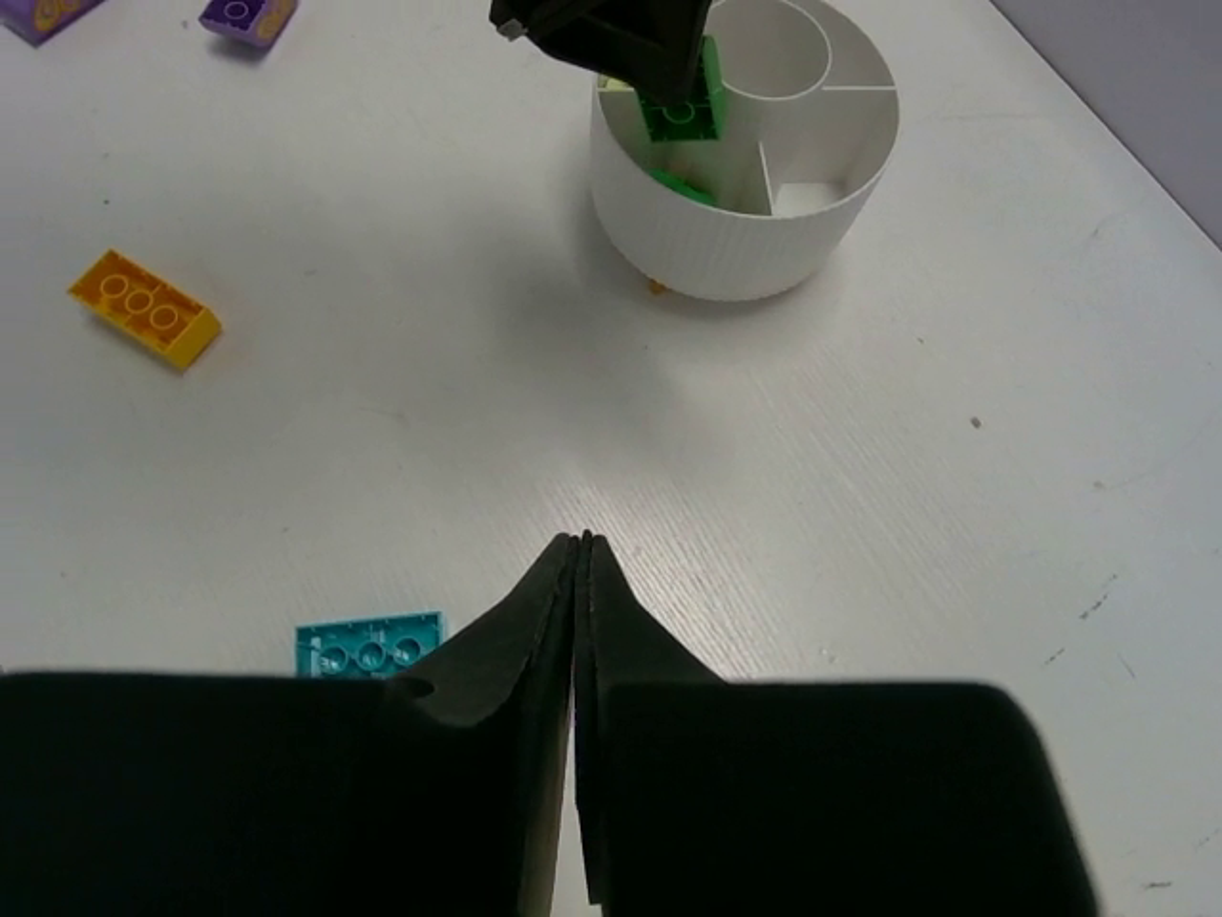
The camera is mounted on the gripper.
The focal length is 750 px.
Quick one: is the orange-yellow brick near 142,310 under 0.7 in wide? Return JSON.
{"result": false}
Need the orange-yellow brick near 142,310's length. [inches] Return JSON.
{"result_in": 2.7}
